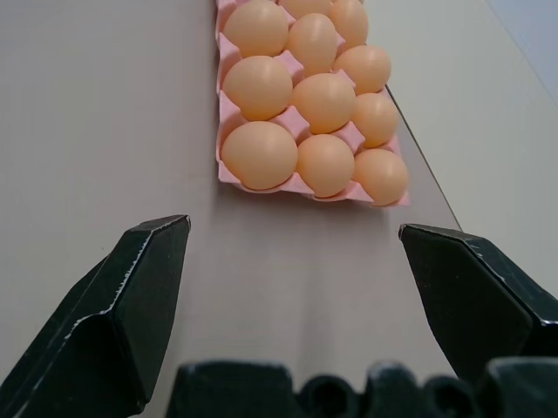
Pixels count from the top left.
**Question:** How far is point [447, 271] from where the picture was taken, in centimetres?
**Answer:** 7.7 centimetres

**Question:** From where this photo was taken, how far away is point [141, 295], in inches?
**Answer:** 2.6 inches

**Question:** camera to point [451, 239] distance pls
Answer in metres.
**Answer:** 0.076 metres

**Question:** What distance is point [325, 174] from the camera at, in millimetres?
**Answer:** 190 millimetres

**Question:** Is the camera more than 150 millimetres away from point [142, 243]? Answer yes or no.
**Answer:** no

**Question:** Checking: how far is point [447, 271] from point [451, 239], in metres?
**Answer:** 0.007 metres

